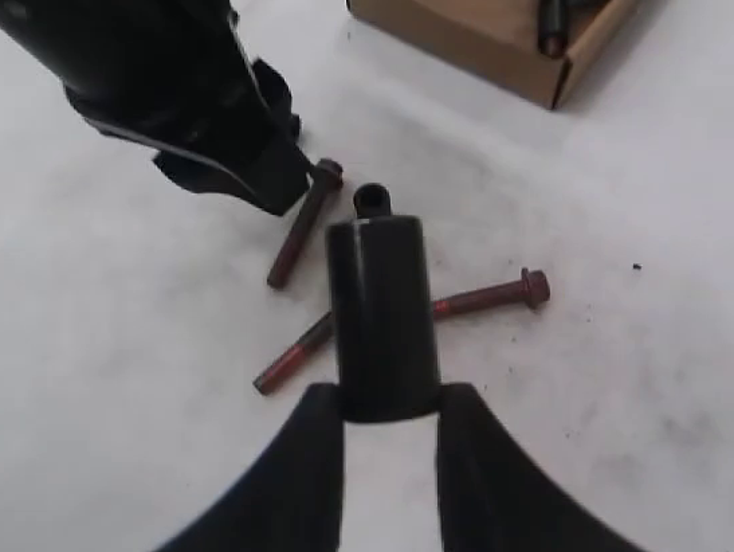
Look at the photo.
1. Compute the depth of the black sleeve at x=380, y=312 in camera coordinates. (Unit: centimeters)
approx. 11.1 centimetres
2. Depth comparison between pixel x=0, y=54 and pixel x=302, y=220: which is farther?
pixel x=0, y=54
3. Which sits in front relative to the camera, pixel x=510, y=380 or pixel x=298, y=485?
pixel x=298, y=485
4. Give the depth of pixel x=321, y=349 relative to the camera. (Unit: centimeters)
approx. 31.7 centimetres
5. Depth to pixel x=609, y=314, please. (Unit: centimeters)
approx. 31.0 centimetres
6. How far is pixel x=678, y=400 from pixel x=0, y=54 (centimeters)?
approx. 44.3 centimetres
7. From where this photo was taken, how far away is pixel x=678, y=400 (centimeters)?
approx. 28.9 centimetres
